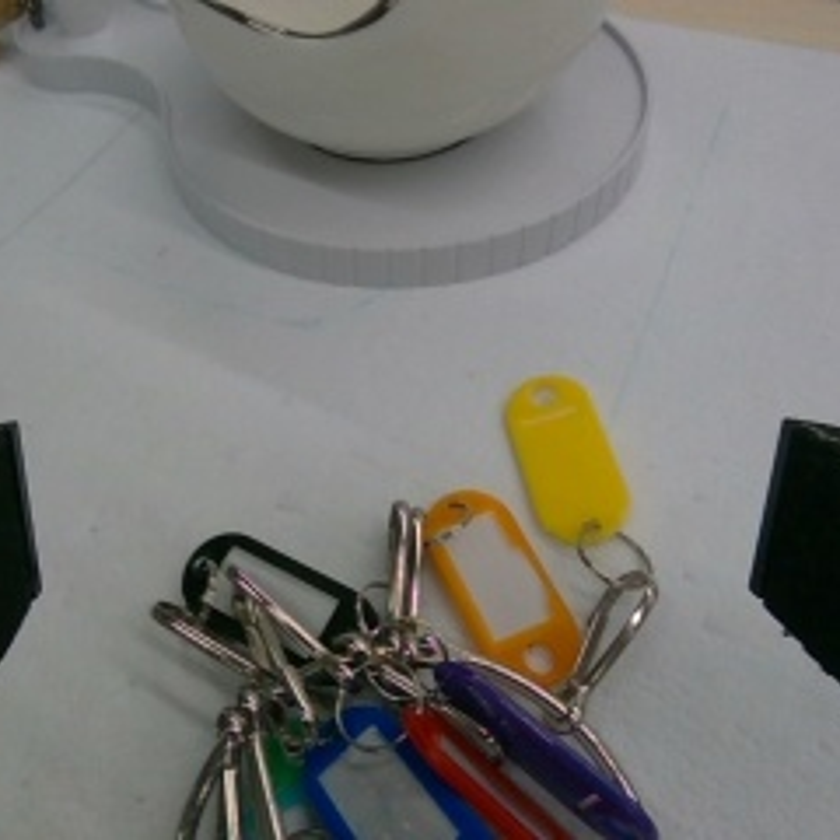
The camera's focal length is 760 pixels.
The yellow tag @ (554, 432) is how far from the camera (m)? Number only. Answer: 0.192
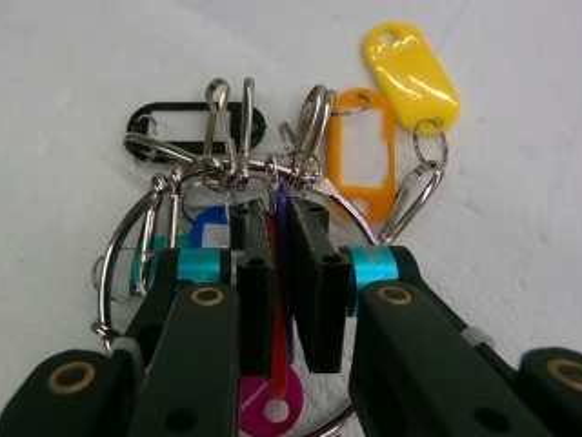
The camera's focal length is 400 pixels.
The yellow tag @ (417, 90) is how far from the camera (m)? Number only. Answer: 0.136
